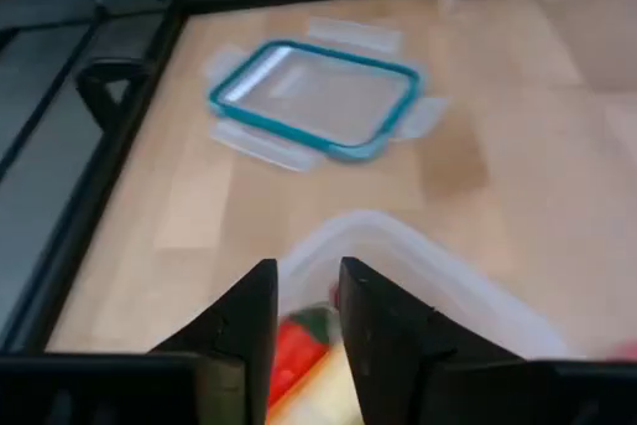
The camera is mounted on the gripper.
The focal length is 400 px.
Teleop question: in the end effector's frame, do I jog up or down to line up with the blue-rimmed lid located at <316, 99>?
up

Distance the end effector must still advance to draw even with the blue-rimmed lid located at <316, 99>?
26.4 centimeters

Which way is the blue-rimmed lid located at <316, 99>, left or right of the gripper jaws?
right

